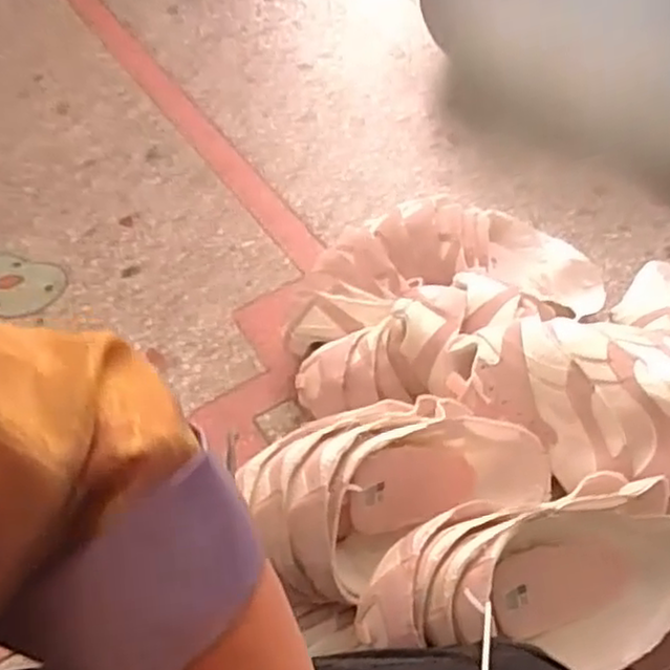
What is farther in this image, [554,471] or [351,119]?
[351,119]

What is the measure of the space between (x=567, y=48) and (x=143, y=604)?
1295 millimetres

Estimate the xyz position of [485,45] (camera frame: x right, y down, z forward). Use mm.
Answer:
(279, -506, 1361)

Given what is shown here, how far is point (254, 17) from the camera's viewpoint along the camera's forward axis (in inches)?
62.25

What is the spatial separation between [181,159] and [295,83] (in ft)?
0.887

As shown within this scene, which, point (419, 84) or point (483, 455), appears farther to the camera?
point (419, 84)

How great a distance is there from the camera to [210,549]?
26.2 cm

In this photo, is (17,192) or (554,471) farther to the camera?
(17,192)

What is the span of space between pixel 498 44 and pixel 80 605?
130.4 cm

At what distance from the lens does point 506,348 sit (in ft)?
2.270

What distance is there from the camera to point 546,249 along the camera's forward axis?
42.04 inches

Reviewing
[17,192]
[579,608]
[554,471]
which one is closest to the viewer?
[579,608]

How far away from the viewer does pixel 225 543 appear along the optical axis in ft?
0.870

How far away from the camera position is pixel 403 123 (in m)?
1.373

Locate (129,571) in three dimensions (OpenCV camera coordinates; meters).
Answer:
(-0.066, 0.079, 0.253)

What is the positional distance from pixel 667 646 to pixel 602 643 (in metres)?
0.154

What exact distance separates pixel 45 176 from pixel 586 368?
1007mm

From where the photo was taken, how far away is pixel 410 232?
978mm

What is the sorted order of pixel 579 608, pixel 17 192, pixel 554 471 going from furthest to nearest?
pixel 17 192 → pixel 554 471 → pixel 579 608

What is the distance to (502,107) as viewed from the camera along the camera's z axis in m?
1.358

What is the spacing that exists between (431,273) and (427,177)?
37.8 cm

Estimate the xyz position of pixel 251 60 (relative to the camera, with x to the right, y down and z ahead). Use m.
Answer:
(-0.134, -0.487, 1.469)

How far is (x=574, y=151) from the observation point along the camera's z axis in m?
1.296
